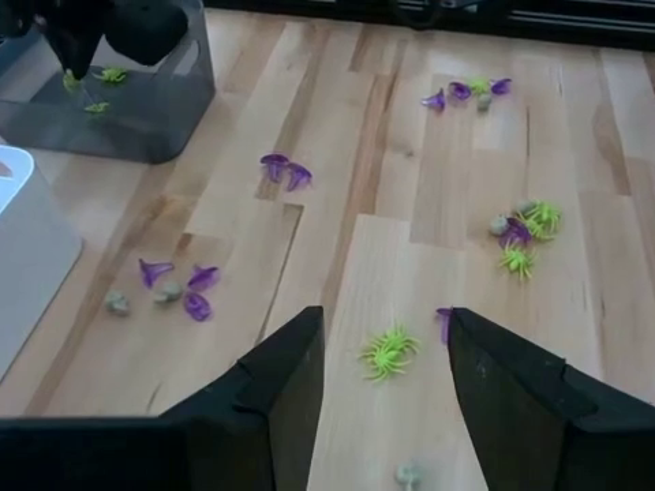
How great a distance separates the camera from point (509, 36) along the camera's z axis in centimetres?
48.4

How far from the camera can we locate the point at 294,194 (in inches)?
14.50

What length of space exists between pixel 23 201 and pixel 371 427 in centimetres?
25.4

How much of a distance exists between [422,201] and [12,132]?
1.197 ft

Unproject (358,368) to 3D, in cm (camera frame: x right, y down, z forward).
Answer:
(2.0, 7.9, 28.3)

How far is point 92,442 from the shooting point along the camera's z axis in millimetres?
36

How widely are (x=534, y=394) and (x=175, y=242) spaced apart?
0.319m

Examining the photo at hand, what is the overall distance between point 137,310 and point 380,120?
265 millimetres

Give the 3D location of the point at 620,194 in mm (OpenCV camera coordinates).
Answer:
(243, -43, 354)

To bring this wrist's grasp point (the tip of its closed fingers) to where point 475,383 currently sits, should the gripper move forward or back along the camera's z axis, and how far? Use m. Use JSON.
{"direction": "back", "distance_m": 0.022}

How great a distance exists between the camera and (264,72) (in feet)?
1.520

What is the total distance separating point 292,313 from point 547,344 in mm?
173

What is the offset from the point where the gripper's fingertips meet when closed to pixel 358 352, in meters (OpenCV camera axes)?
(0.005, 0.050, 0.181)

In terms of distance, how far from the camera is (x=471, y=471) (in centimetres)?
24.6

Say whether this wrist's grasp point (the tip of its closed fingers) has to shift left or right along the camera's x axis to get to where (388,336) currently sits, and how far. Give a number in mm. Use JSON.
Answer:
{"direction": "right", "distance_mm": 25}

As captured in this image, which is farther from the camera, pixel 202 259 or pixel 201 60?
pixel 201 60

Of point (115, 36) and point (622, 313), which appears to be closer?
point (622, 313)

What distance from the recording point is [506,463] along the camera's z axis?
0.074m

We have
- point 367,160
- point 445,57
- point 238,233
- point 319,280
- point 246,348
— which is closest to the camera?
point 246,348

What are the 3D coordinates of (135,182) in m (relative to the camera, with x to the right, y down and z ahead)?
(-0.163, -0.054, 0.384)

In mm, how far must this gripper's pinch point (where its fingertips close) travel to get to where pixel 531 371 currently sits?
43

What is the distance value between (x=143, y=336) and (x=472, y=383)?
26.7 cm

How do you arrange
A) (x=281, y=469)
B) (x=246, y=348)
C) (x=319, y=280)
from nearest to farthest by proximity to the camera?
(x=281, y=469), (x=246, y=348), (x=319, y=280)

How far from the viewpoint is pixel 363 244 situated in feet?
1.105

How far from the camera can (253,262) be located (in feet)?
1.091

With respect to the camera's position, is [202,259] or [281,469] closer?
[281,469]

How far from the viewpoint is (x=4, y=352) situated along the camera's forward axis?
288 millimetres
